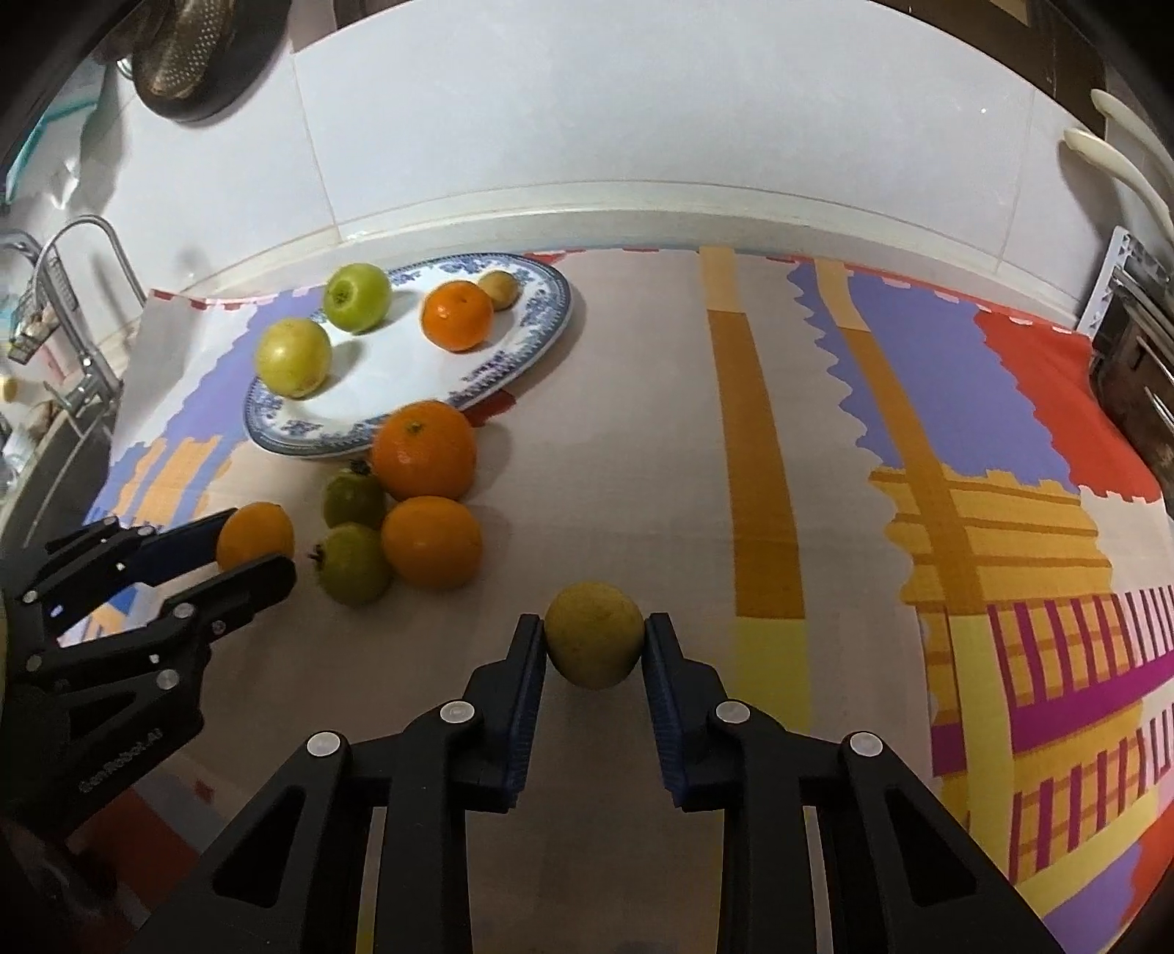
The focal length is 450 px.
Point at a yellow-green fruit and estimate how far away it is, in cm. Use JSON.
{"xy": [595, 635], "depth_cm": 10.6}
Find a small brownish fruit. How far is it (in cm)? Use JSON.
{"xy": [501, 288], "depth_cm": 25.0}
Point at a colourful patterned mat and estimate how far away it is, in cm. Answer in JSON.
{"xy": [808, 441], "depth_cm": 18.3}
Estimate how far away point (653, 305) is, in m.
0.256
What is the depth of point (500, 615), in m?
0.145
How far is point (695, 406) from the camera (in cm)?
20.0
